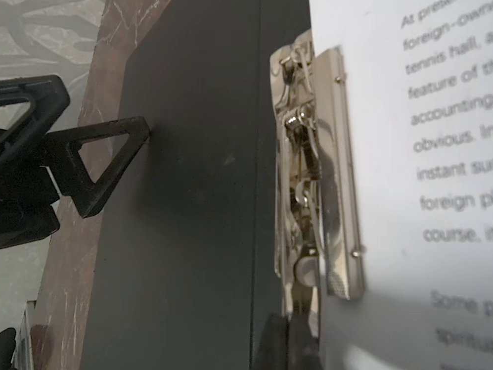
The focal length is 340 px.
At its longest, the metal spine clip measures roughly 0.08 metres.
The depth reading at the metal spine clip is 0.10 metres.
